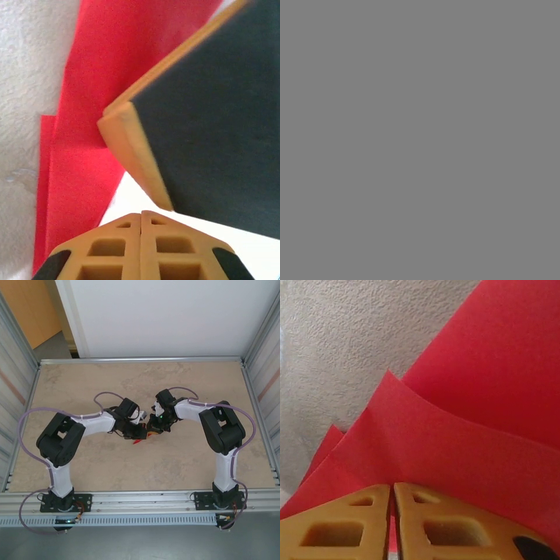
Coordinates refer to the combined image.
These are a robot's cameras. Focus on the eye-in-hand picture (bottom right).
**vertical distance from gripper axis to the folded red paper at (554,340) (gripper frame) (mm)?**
up by 54 mm

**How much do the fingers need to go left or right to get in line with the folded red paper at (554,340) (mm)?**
right by 23 mm

